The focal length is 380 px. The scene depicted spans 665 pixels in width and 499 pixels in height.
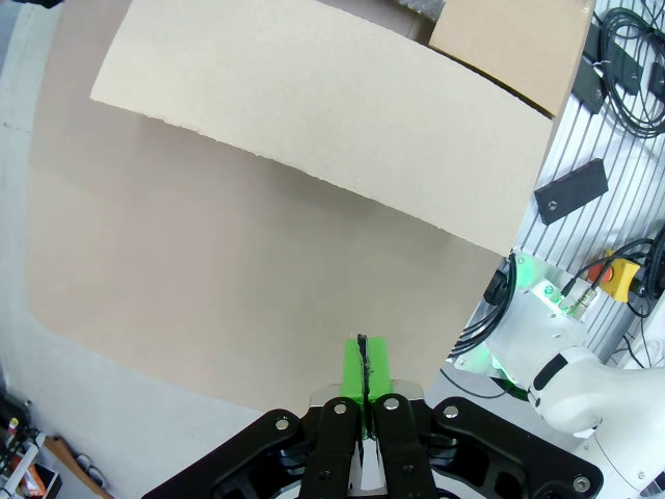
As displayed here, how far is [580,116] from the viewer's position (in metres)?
0.493

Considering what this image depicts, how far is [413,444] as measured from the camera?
86 millimetres

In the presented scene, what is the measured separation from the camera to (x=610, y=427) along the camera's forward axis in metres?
0.302

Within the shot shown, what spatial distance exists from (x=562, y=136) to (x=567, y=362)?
351 mm

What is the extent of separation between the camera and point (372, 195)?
0.251 metres

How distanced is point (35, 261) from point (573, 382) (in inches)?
28.71

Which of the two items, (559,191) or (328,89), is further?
(559,191)

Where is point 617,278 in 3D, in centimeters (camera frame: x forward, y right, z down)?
(52.7, 51.4, 4.6)

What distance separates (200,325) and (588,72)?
2.265ft

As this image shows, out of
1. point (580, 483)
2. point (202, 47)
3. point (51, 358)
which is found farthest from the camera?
point (51, 358)

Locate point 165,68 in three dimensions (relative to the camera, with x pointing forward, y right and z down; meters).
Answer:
(0.222, -0.112, -0.127)

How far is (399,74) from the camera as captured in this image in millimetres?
240

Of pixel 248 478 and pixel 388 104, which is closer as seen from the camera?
pixel 248 478

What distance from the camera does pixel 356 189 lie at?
24.9 cm

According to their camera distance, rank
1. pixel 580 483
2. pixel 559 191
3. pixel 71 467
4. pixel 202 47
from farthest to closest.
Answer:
1. pixel 71 467
2. pixel 559 191
3. pixel 202 47
4. pixel 580 483

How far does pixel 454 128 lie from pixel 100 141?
1.192 feet

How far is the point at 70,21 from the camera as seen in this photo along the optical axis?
30.1cm

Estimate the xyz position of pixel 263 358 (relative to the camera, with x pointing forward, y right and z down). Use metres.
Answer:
(0.458, -0.081, 0.134)

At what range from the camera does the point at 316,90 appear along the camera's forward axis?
0.236m

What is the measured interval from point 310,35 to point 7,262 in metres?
1.882

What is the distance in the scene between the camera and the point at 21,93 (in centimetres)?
107.3

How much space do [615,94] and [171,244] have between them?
69.7 centimetres

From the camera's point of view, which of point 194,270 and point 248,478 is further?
point 194,270
